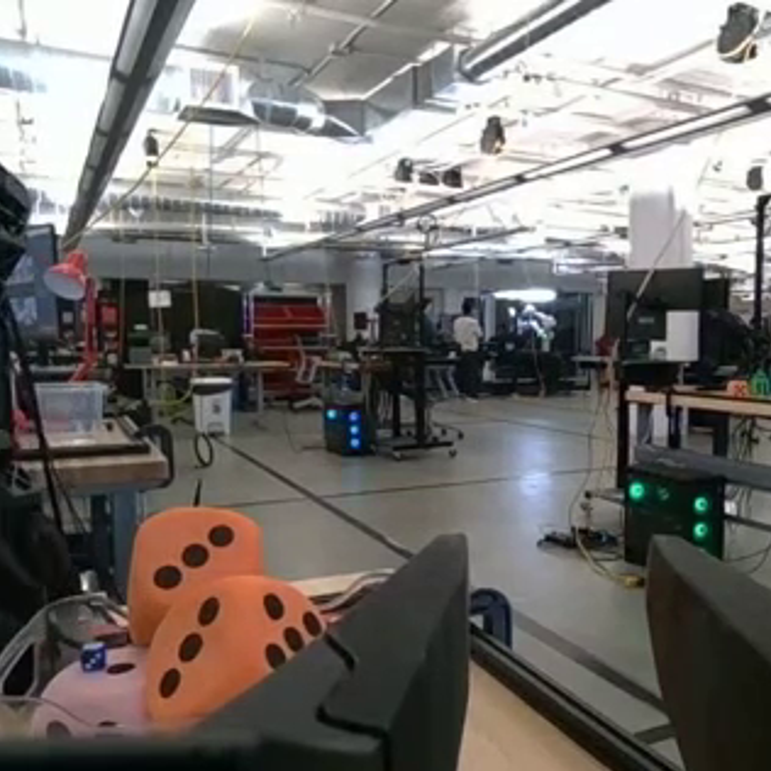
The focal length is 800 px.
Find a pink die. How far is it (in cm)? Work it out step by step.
Pixel: (93, 699)
Edges: (43, 695), (143, 690)
Size in the image = sqrt((143 - 43)^2 + (695 - 690)^2) = 100 px
True size ≈ 6.0 cm
Distance = focal length * true size / size in the image = 800 * 6.0 / 100 = 48.0 cm
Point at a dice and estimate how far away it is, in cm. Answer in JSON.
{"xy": [196, 540], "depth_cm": 50.1}
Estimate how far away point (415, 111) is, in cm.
538.6
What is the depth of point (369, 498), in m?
4.798
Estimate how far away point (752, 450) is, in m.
3.655
